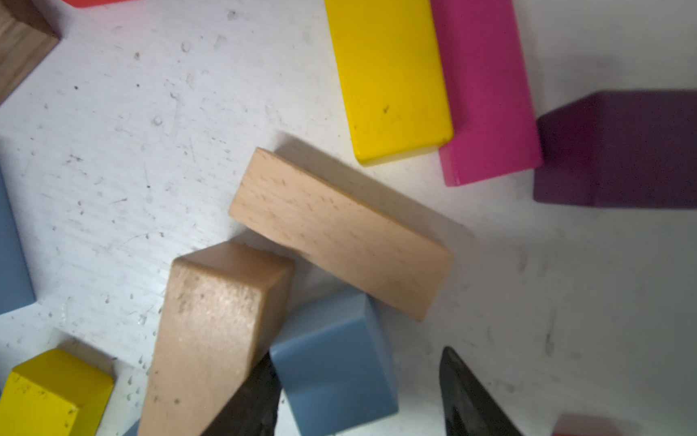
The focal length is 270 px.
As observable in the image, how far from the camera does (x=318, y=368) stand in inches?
3.19

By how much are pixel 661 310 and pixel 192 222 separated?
0.183 meters

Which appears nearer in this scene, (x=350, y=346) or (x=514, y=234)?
(x=350, y=346)

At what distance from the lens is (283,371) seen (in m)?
0.082

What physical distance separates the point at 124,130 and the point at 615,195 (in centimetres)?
16.8

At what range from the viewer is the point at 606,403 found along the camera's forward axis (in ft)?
0.338

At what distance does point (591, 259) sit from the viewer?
9.9cm

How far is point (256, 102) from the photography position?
0.347 ft

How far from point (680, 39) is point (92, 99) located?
0.222 meters

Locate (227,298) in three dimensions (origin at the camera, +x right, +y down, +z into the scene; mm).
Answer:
(-35, 21, 82)

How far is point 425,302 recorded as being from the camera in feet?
0.302

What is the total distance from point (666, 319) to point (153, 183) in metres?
0.204

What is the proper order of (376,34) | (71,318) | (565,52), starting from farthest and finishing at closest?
(71,318) → (565,52) → (376,34)

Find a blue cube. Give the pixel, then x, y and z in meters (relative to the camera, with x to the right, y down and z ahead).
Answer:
[335, 361], at (-0.003, 0.038, 0.080)

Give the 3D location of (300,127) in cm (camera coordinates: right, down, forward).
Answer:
(-1.8, -3.2, 10.5)

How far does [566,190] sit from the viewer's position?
80 mm

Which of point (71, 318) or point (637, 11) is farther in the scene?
point (71, 318)

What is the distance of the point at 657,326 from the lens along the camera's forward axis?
0.323 feet
